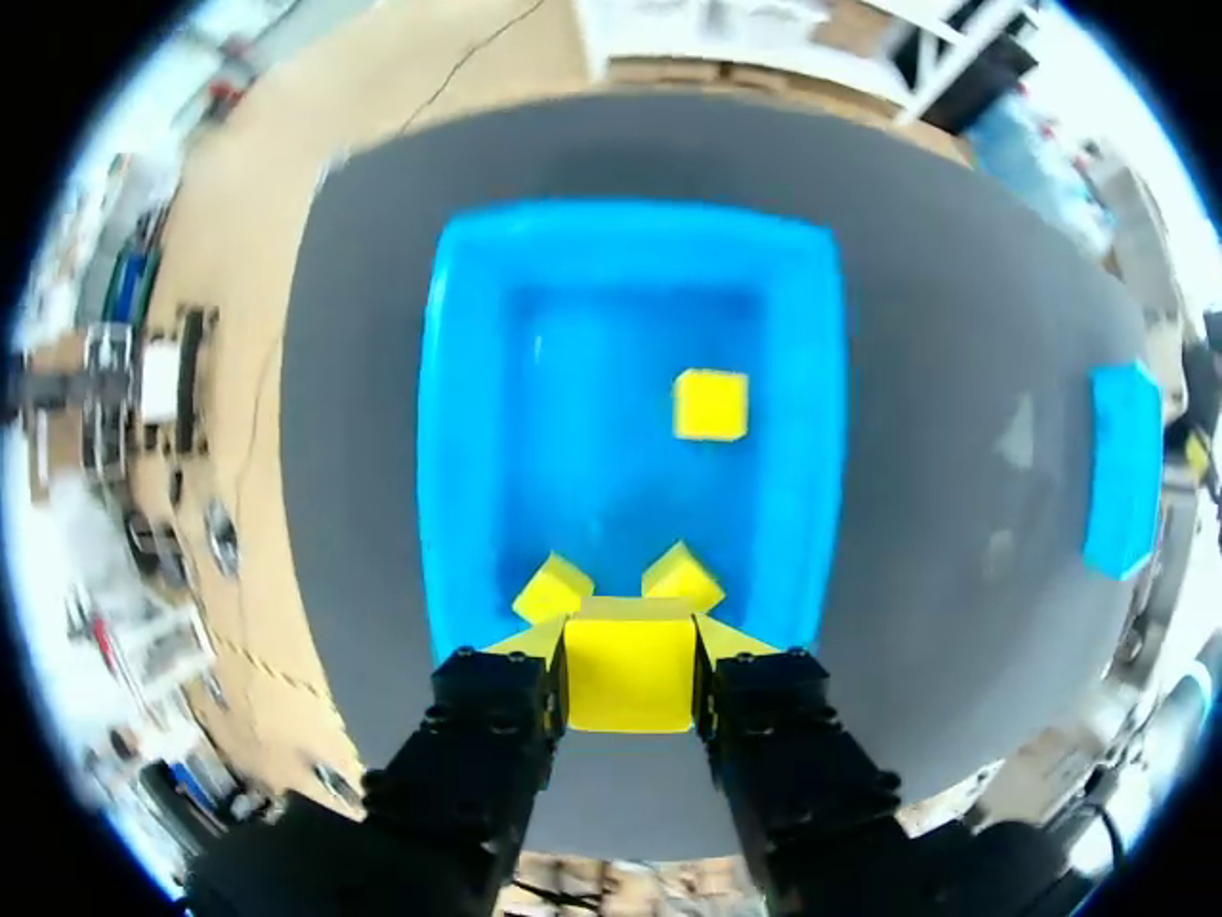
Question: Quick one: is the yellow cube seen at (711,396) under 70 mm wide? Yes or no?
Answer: Yes

